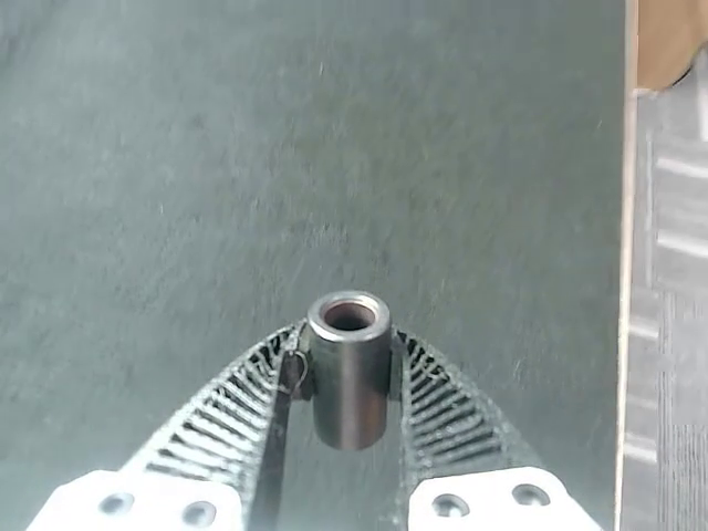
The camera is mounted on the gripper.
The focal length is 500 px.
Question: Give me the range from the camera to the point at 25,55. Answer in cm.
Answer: Approximately 23.8 cm.

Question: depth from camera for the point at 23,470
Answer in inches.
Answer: Approximately 6.2 in.

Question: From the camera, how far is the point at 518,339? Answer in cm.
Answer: I'd say 19.1 cm.

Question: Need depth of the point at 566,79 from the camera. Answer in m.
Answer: Estimated at 0.258 m.

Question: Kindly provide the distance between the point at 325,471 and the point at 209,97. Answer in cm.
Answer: Looks like 17.1 cm.

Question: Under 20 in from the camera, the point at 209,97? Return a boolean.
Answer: true

